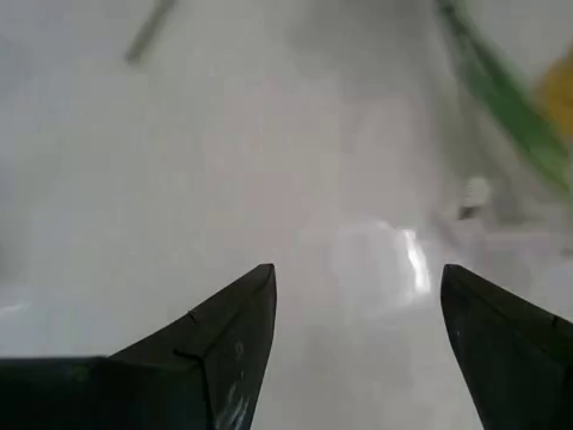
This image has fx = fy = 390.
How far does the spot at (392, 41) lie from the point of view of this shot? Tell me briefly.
Maybe 269 mm.

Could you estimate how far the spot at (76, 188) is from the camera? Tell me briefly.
Looks like 256 mm.

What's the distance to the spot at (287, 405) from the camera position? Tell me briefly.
Approximately 209 mm.

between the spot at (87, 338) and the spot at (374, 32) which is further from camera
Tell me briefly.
The spot at (374, 32), I'd say.

